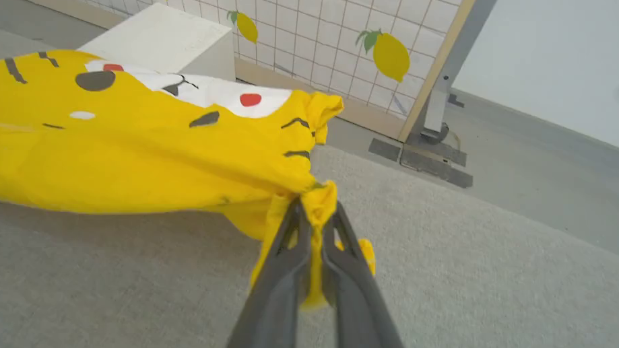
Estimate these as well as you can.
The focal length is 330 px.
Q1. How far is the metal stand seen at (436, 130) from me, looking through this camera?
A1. 75.4 cm

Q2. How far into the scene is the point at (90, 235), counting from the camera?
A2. 20.3 cm

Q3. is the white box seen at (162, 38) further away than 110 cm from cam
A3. No

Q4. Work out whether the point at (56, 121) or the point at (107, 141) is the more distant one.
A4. The point at (56, 121)

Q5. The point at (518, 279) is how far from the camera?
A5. 23.4 cm

